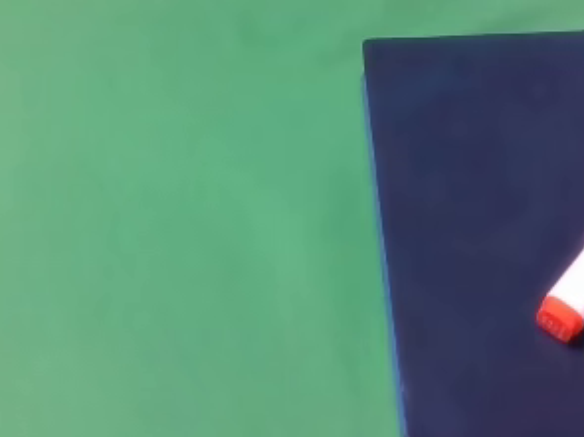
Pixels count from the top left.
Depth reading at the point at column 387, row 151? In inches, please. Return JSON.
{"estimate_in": 15.9}

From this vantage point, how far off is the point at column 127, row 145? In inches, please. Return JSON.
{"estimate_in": 16.6}

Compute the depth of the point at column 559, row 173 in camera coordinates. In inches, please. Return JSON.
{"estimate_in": 15.7}

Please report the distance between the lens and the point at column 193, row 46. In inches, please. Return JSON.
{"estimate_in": 17.4}

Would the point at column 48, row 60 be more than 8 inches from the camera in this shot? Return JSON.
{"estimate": true}

